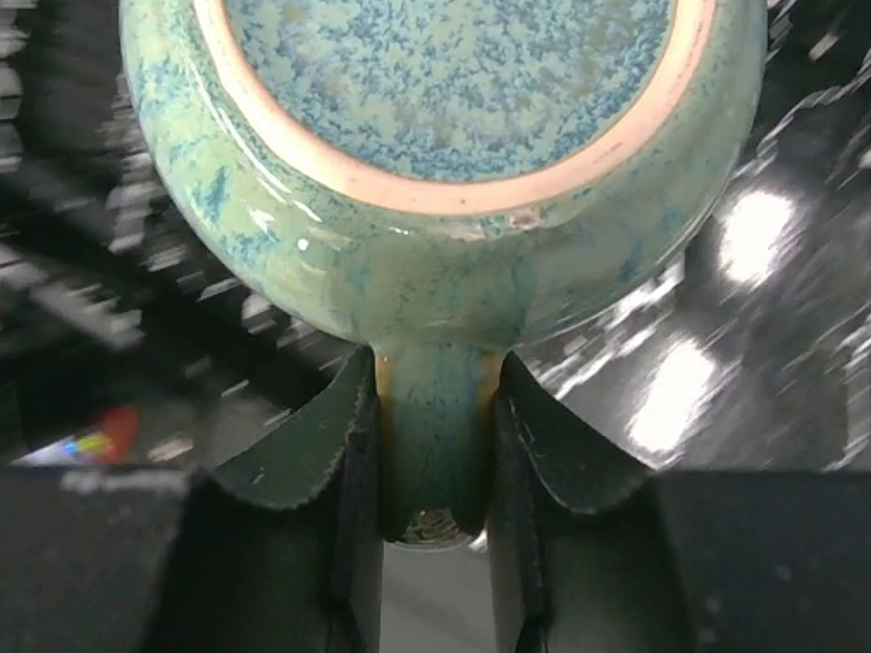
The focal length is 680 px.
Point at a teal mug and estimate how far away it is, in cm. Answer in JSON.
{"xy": [443, 80], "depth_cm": 8.6}
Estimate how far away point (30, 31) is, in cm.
42.9
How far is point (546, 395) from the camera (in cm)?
10.5
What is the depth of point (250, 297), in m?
0.397
